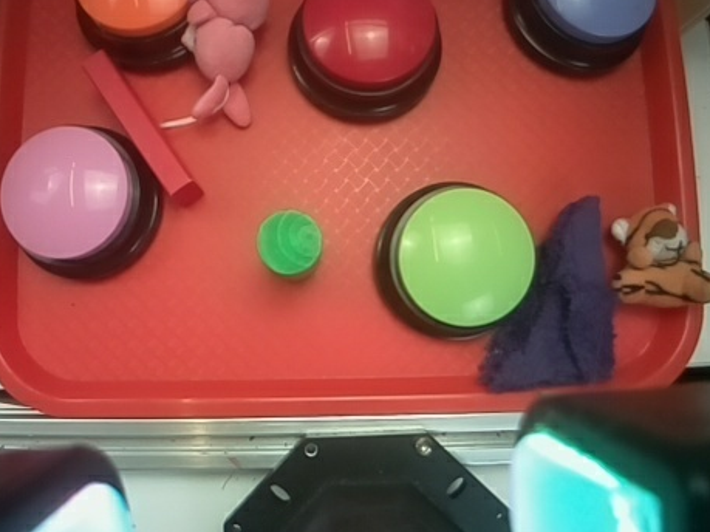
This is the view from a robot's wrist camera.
Distance of the small green cylinder at pixel (290,245) from the lens? Answer in a sentence. In this image, the depth of the small green cylinder at pixel (290,245) is roughly 237 millimetres.
how far away is the red tray at pixel (319,358) from the camera in this shot
Answer in a sentence. The red tray at pixel (319,358) lies at roughly 288 millimetres from the camera.
Please determine how far apart the red tray at pixel (319,358) and the pale-green button at pixel (464,259) are. Answer in a sentence. In the real scene, the red tray at pixel (319,358) and the pale-green button at pixel (464,259) are separated by 98 millimetres, point to point.
Please report the distance between the lens and the spot at pixel (364,40). Answer in a sentence. The z-distance from the camera to the spot at pixel (364,40) is 272 millimetres.
Tell me how far into the scene the pale-green button at pixel (464,259) sits, measured from the camera. Answer in a sentence. The pale-green button at pixel (464,259) appears at a camera distance of 260 millimetres.
How far from the camera would you say the spot at pixel (58,242) is? Answer in a sentence. Relative to the camera, the spot at pixel (58,242) sits at a depth of 259 millimetres.
